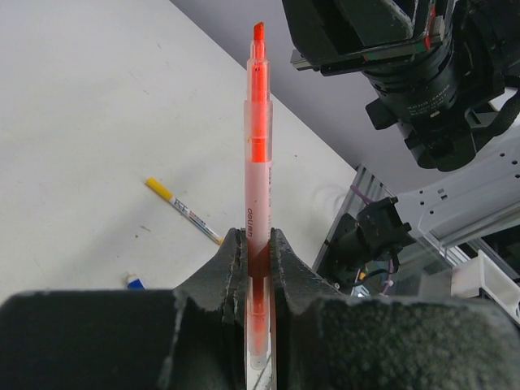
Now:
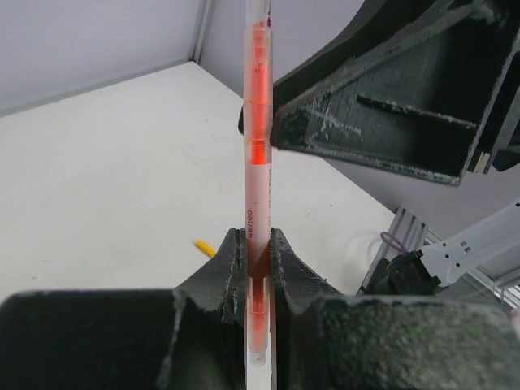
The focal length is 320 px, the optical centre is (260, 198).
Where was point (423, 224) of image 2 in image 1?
[381, 184]
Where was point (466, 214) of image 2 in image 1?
[424, 173]
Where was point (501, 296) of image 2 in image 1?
[445, 255]
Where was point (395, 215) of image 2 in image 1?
[356, 172]
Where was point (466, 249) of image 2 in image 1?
[443, 197]
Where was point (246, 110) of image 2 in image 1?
moved
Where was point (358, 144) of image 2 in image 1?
moved
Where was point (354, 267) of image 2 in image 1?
[320, 220]
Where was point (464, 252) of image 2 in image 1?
[440, 199]
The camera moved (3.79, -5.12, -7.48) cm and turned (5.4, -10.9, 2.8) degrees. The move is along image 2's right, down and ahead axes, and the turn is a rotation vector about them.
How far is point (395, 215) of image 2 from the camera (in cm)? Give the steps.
Same point in image 1: (356, 172)
Lens distortion: small
Without the rotation = (356, 172) rotated by (-5.4, 10.9, -2.8) degrees = (426, 195)
Shift in x = 426 - 395 = 31 px
Pixels from centre = 426 - 260 = 166 px
Depth = (focal length · move right - pixels from centre · move ahead) / shift = (320 · 3.79 - 166 · (-7.48)) / 31 = (1212.8 - (-1241.68)) / 31 = 2454.48 / 31 = 79.2 cm
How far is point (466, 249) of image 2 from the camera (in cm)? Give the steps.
Same point in image 1: (443, 197)
Lens distortion: small
Without the rotation = (443, 197) rotated by (-5.4, 10.9, -2.8) degrees = (536, 217)
Shift in x = 536 - 466 = 70 px
Pixels from centre = 536 - 260 = 276 px
Depth = (focal length · move right - pixels from centre · move ahead) / shift = (320 · 3.79 - 276 · (-7.48)) / 70 = (1212.8 - (-2064.48)) / 70 = 3277.28 / 70 = 46.8 cm
